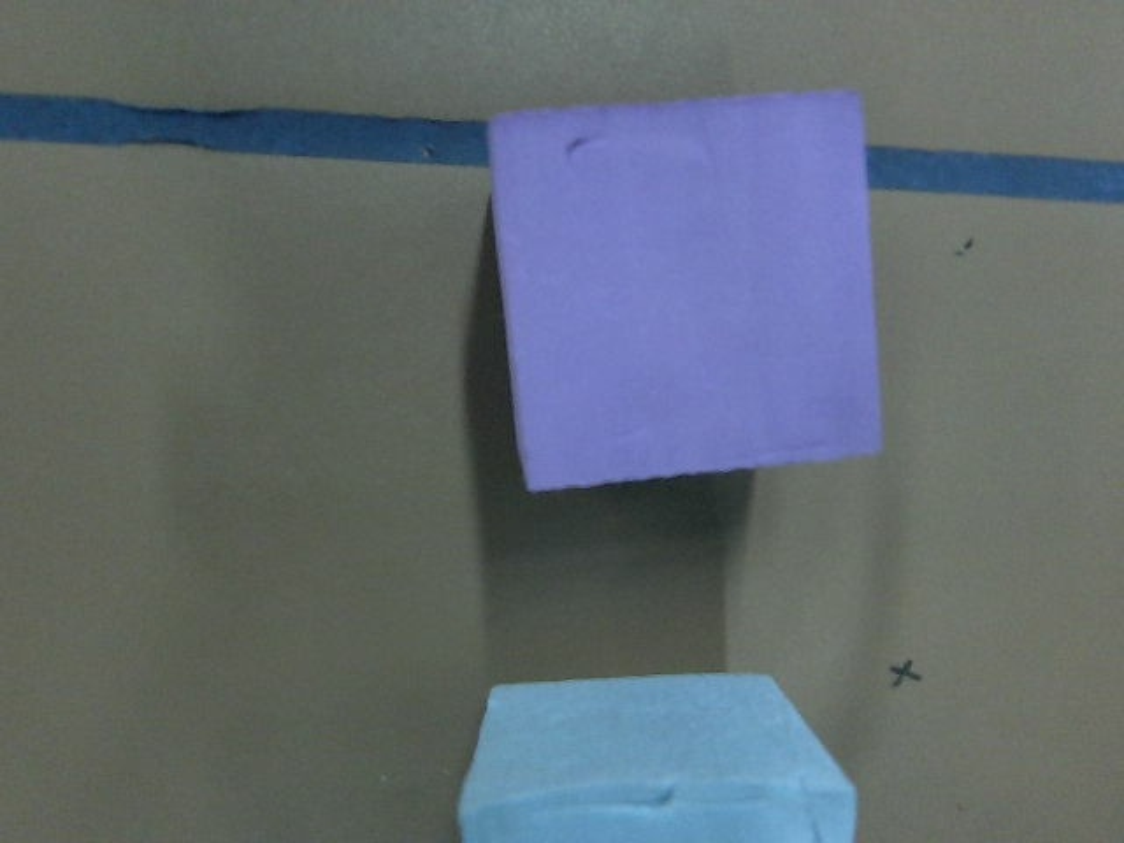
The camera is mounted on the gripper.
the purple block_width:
2.3 in
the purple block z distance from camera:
5.1 in
